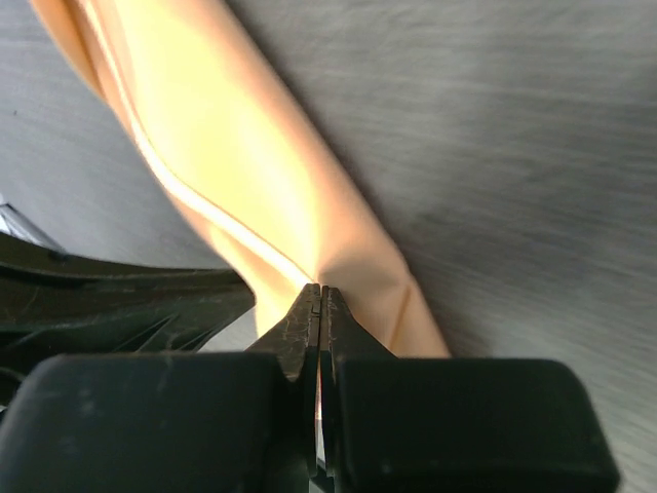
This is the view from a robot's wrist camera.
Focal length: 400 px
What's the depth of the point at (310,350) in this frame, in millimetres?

85 mm

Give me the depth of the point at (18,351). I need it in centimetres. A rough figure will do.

14 cm

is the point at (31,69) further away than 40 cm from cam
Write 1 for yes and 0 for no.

0

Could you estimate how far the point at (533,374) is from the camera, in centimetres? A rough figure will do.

3 cm

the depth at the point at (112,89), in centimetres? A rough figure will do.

18 cm

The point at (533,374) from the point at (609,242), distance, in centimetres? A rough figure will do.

7 cm

